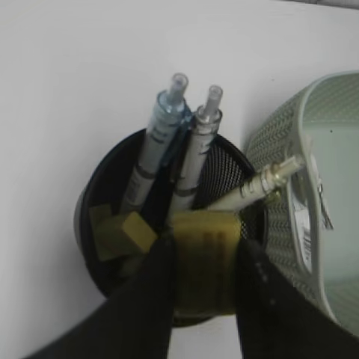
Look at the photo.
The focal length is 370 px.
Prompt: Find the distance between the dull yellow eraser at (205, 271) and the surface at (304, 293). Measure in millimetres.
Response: Roughly 104 millimetres

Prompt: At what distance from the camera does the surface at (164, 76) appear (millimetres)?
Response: Roughly 266 millimetres

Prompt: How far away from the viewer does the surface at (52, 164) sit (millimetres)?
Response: Roughly 235 millimetres

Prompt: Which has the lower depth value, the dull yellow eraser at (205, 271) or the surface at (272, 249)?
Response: The dull yellow eraser at (205, 271)

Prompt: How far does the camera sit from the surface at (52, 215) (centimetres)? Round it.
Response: Roughly 23 centimetres

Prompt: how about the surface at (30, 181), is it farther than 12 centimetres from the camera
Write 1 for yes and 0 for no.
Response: 1

